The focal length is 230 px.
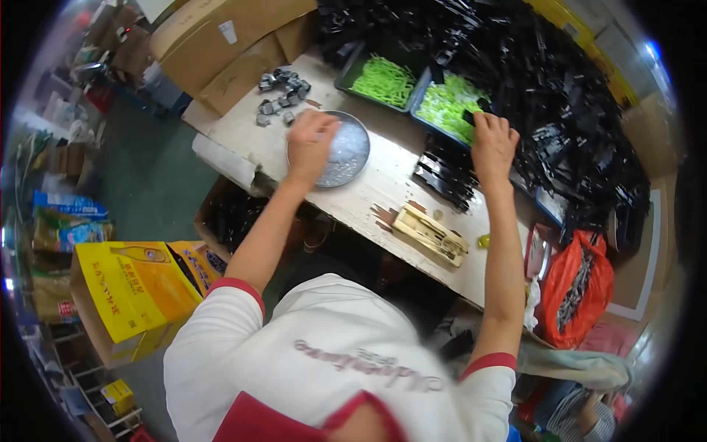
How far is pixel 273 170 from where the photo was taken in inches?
15.72

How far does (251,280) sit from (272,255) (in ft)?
0.163

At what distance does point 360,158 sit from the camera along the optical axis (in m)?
0.397

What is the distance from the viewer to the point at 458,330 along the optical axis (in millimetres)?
695

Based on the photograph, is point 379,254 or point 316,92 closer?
point 316,92

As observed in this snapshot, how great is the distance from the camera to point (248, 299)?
0.771 ft

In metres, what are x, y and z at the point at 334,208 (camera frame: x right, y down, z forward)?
(-0.021, -0.010, 0.391)

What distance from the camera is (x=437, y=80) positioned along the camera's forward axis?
33.8 cm

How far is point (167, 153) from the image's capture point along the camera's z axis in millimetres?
1172

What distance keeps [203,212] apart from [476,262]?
2.685 feet

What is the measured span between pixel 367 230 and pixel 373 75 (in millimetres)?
300

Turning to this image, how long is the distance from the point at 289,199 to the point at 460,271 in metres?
0.317

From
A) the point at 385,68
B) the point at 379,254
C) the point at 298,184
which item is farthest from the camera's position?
the point at 379,254

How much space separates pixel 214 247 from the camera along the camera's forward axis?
688 millimetres

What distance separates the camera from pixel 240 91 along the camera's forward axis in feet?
1.339

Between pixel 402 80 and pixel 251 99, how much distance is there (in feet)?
1.066

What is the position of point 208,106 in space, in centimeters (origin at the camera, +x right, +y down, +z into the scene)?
(-28.0, -21.8, 36.2)

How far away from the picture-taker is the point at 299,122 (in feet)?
0.975

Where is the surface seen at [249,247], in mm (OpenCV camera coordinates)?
(-136, 47, 298)

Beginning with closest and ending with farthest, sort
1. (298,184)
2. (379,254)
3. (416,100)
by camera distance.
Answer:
1. (298,184)
2. (416,100)
3. (379,254)

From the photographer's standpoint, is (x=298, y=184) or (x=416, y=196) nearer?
(x=298, y=184)

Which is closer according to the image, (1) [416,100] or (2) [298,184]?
(2) [298,184]

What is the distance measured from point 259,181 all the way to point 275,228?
137 millimetres
